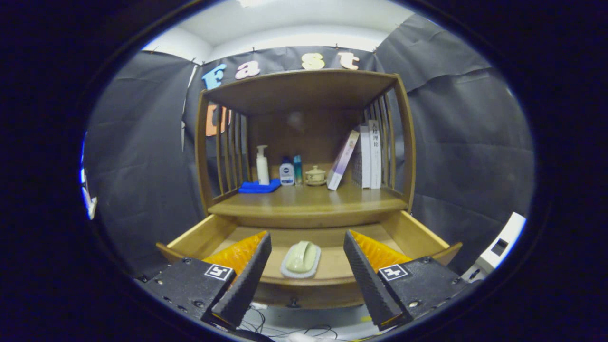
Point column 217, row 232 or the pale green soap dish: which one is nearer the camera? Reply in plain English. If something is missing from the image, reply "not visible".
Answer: Point column 217, row 232 and the pale green soap dish differ in depth, and the closer of them is the pale green soap dish.
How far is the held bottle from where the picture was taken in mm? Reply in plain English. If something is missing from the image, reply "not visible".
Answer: not visible
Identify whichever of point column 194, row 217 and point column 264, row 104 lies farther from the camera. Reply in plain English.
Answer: Of point column 194, row 217 and point column 264, row 104, the more remote from the camera is point column 194, row 217.
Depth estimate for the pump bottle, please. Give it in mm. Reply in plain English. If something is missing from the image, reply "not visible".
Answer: In this image, the depth of the pump bottle is roughly 599 millimetres.
